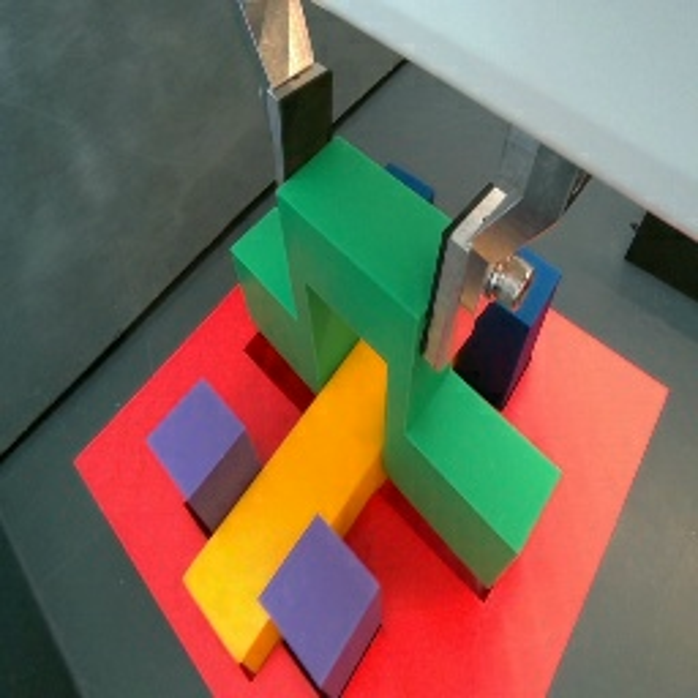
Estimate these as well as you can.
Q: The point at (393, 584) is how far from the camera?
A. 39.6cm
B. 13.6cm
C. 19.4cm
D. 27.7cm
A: C.
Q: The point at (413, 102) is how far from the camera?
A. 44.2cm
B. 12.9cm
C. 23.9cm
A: A.
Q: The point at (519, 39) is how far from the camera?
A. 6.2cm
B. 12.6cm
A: A.
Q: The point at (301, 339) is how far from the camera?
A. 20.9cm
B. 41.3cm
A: A.
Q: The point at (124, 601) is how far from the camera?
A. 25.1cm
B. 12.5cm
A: A.
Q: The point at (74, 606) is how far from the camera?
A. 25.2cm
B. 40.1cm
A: A.
